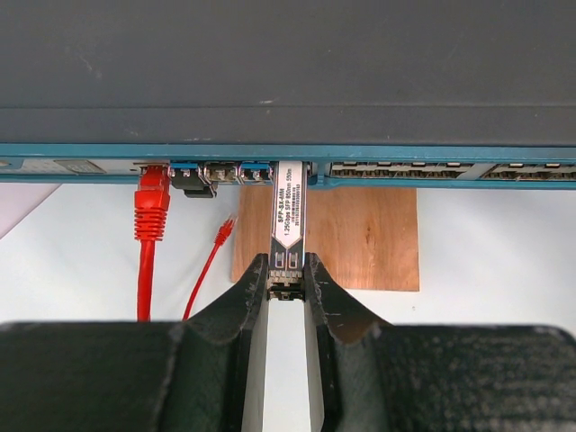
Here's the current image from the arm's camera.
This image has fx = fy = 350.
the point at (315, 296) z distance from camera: 9.7 centimetres.
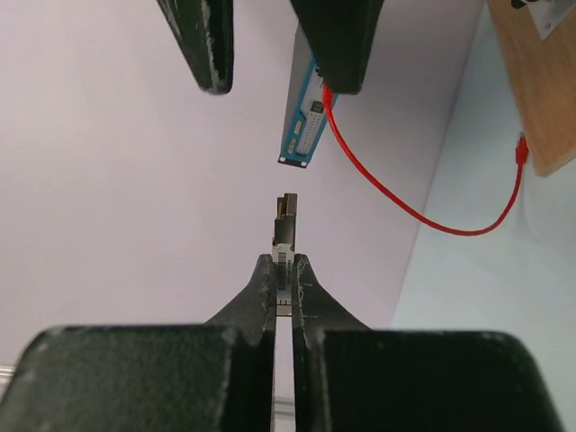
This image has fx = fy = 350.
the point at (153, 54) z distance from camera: 61.2 centimetres.
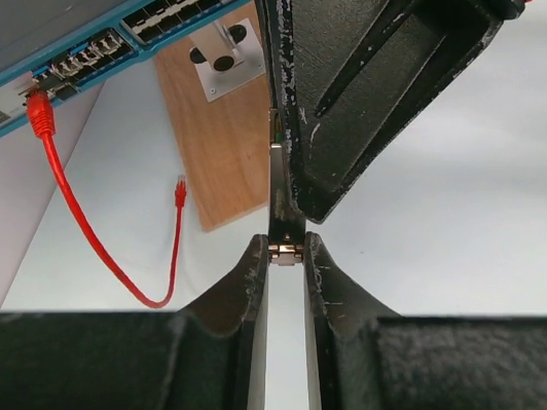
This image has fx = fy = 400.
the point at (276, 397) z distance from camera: 45.5 centimetres.
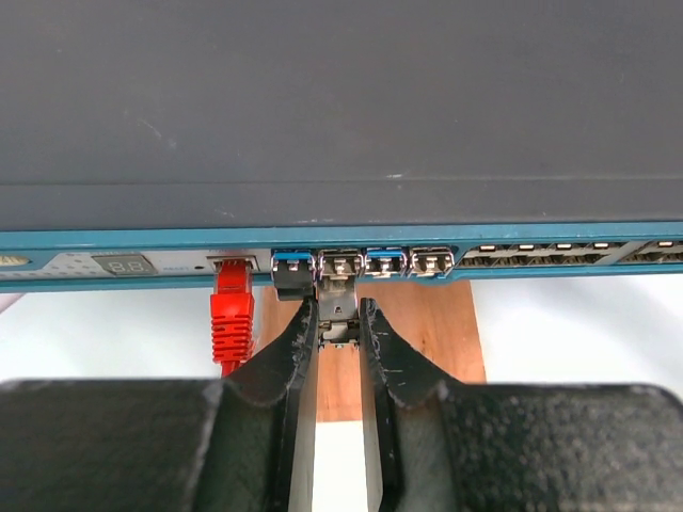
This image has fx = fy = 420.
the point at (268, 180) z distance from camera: 13.0 centimetres.
